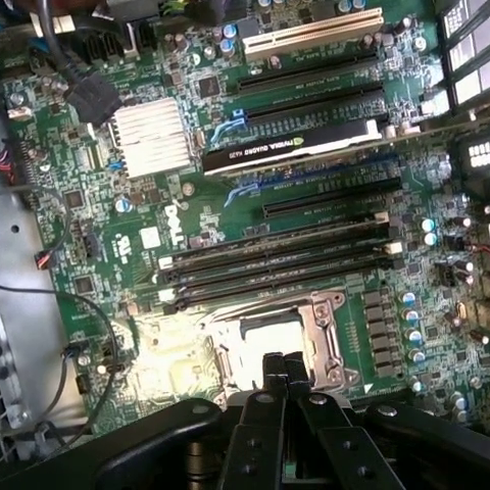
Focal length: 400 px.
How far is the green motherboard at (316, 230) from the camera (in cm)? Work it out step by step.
Physical span ≈ 27.2 cm
Edge pixels: (72, 291), (461, 194)
Span in the image = sqrt((461 - 72)^2 + (291 - 194)^2) = 401 px
Distance = focal length * physical span / span in the image = 400 * 27.2 / 401 = 27.1 cm
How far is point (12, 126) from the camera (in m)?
0.268
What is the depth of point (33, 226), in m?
0.290
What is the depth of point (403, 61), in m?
0.256
